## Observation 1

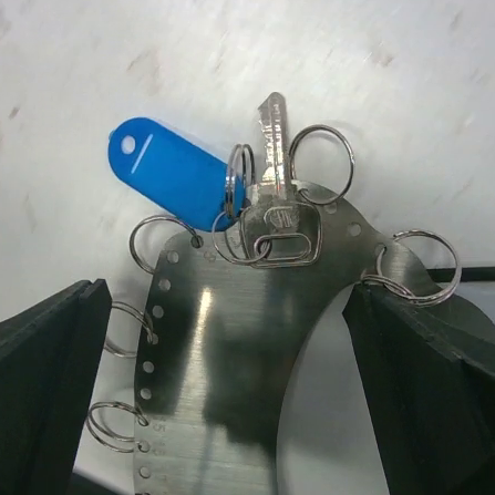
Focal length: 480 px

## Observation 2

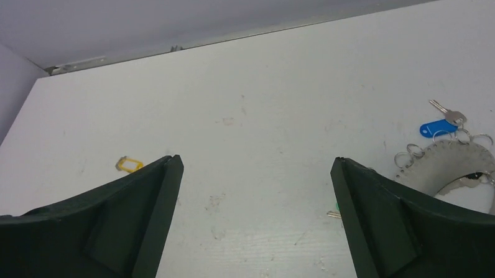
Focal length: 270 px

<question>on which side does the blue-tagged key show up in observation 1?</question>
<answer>left</answer>
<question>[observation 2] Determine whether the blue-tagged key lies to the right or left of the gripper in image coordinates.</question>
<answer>right</answer>
